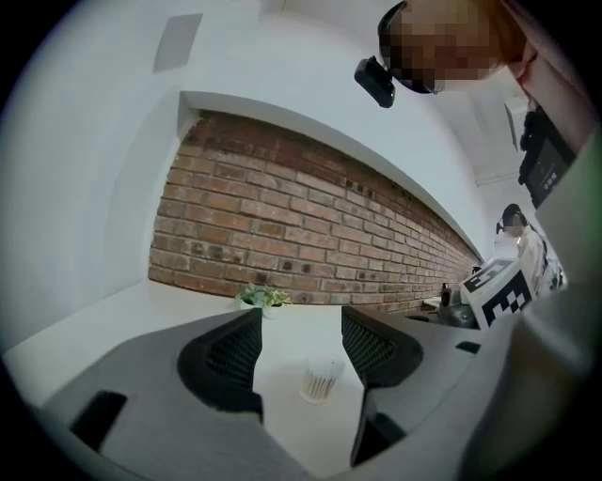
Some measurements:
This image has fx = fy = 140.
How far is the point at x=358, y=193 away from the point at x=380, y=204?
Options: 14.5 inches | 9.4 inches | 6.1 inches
6.1 inches
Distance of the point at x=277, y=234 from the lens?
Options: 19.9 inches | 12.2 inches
19.9 inches
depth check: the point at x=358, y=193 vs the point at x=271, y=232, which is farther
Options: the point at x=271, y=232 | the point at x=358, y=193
the point at x=358, y=193
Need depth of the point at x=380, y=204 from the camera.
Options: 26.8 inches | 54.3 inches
26.8 inches
